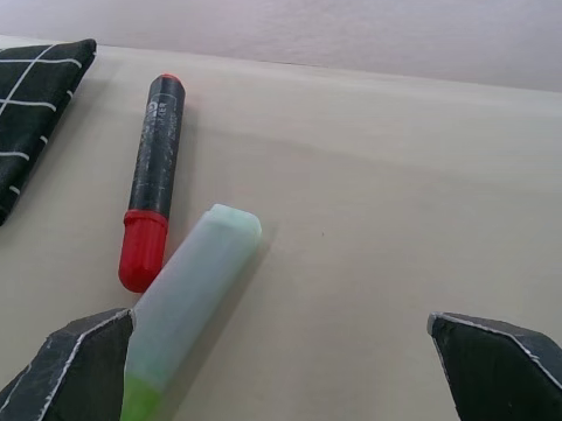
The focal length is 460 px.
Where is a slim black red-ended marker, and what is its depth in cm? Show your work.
Location: (145, 220)
Endpoints: (133, 180), (172, 185)
Apparent span = √((172 − 133)² + (185 − 180)²) = 39 px
Actual span ≈ 1.7 cm
Depth = focal length × actual span / apparent span = 460 × 1.7 / 39 = 20.1 cm
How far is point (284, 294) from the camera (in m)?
0.183
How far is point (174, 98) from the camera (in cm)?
24.3
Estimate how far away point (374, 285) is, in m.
0.177
